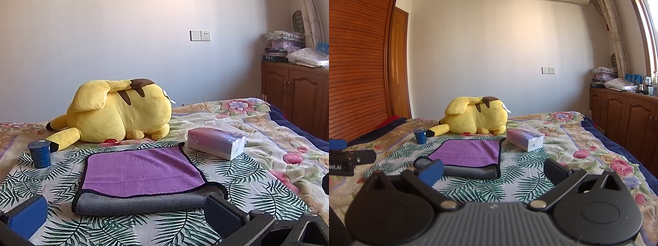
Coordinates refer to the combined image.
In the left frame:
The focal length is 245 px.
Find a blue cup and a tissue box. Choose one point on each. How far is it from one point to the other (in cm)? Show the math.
Blue cup: at (39, 154), depth ≈ 64.3 cm
Tissue box: at (216, 141), depth ≈ 65.1 cm
Offset in the image plane ≈ 49.2 cm
Depth offset = 65.1 - 64.3 = 0.8 cm
Distance = √(offset in the image plane² + depth offset²) = √(49.2² + 0.8²) = 49.2 cm
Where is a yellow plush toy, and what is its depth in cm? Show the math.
Pixel: (115, 113)
Opposite edges: (105, 80), (111, 139)
Span in the image = √((111 - 105)² + (139 - 80)²) = 59 px
Physical span ≈ 22.0 cm
Depth = focal length · physical span / span in the image = 245 · 22.0 / 59 = 91.4 cm
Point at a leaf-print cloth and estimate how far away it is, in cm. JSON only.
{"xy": [98, 231], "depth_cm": 40.3}
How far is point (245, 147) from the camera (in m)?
0.755
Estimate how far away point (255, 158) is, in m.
0.672
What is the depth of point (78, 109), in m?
0.812
